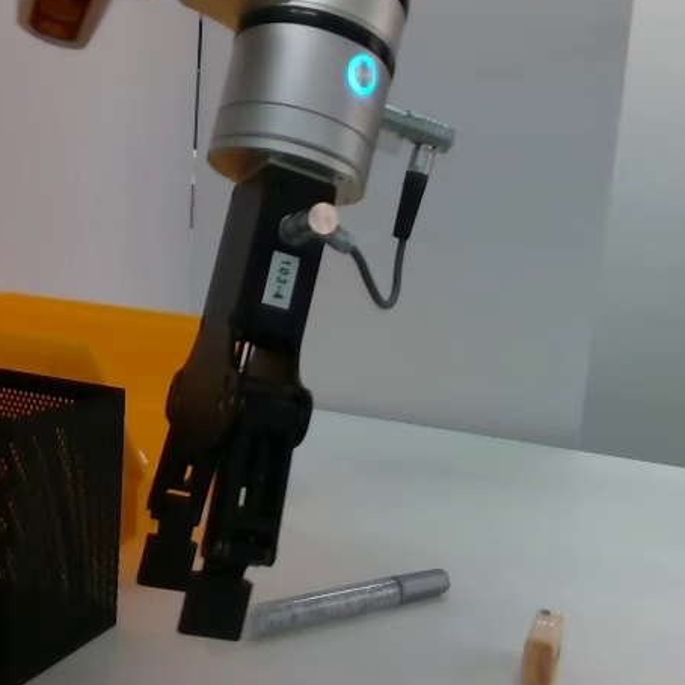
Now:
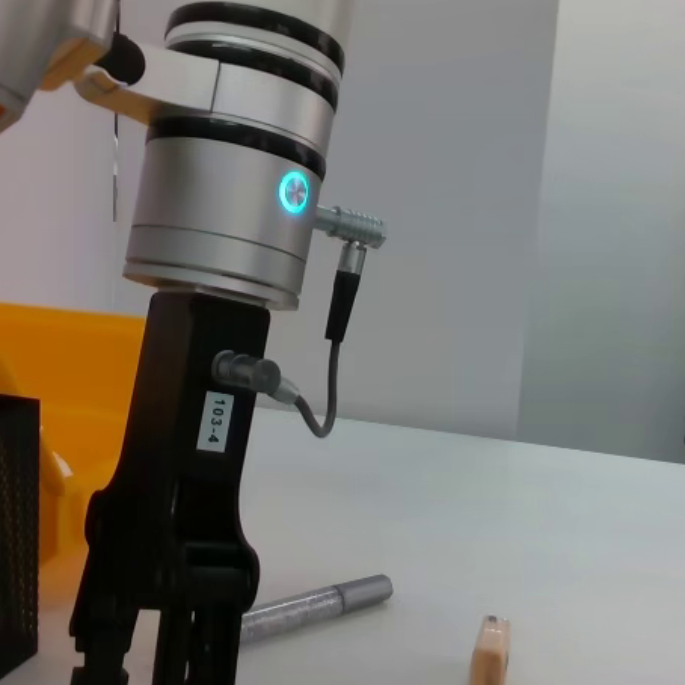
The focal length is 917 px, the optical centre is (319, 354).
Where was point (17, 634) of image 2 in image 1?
[99, 605]
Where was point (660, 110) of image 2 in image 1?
out of view
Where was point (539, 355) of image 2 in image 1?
[608, 369]
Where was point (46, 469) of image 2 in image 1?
[128, 455]
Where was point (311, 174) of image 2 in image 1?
moved
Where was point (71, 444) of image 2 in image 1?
[148, 436]
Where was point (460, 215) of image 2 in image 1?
[527, 225]
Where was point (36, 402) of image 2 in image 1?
[122, 391]
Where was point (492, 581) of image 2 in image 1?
[547, 581]
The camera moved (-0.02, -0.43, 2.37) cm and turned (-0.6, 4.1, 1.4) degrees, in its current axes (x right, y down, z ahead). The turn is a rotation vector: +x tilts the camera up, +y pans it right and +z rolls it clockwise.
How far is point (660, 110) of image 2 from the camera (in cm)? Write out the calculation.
Same point in image 1: out of view, so can't triangulate
Depth ≈ 238.7 cm
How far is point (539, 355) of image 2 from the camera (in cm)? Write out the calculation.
Same point in image 1: (608, 369)
Lens distortion: small
Corrected for the turn = (608, 369) rotated by (0.6, -4.1, -1.4) degrees = (537, 353)
Shift in x = 537 − 539 = -2 px, too small to triangulate
Depth ≈ 255.2 cm
